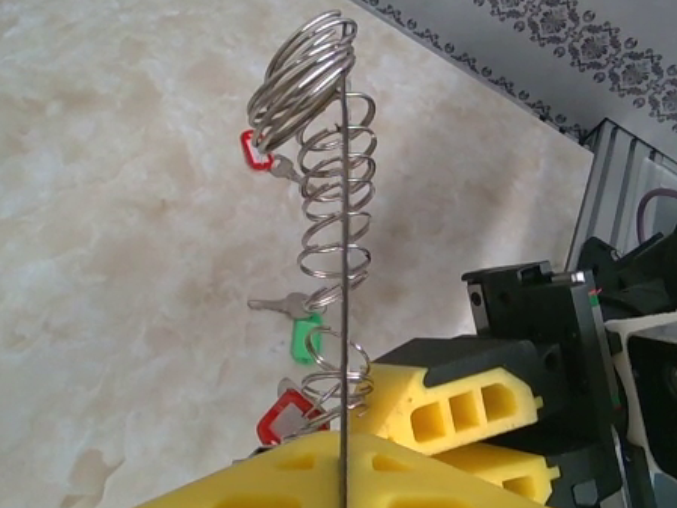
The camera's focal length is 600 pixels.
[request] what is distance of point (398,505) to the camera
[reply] 7.2cm
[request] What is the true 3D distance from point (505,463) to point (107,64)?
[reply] 51.7cm
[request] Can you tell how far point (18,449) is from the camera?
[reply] 38.0cm
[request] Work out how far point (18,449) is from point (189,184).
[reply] 24.4cm
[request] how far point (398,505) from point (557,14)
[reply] 75.2cm
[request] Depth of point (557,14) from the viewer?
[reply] 70.4cm
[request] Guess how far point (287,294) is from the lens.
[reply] 49.7cm
